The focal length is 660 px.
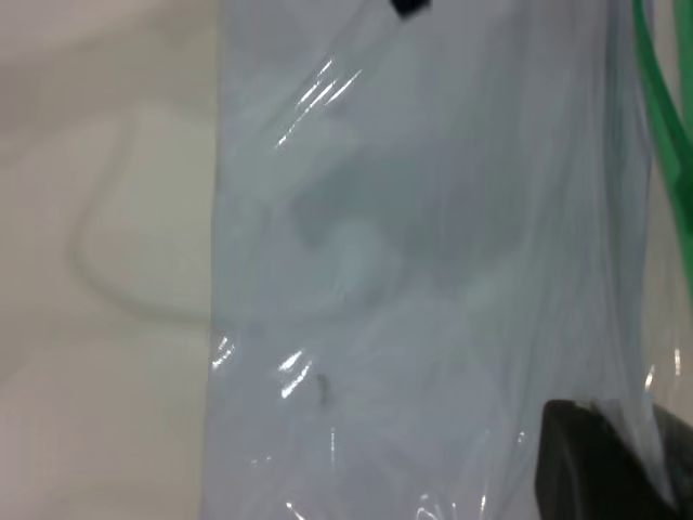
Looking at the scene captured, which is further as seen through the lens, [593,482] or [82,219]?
[82,219]

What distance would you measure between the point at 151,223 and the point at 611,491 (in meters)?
0.251

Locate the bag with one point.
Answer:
[433, 271]

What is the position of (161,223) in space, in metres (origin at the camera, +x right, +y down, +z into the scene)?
(-0.082, -0.019, 0.304)

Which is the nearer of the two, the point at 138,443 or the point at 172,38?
the point at 138,443

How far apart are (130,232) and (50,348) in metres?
0.062

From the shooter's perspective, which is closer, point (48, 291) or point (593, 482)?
point (593, 482)

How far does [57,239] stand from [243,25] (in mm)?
139

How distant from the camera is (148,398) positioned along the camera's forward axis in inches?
10.84

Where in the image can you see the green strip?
[661,119]

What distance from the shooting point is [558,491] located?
10.6 cm

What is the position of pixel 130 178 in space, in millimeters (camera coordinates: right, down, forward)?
(-100, -42, 316)

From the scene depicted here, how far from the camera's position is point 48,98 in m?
0.348

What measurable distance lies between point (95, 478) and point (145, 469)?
0.021m

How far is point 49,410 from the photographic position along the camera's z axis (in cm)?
28.4

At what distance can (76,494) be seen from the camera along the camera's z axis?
0.877 feet

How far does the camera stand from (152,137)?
322mm

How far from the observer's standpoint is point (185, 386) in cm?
27.3

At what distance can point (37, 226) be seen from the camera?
320mm
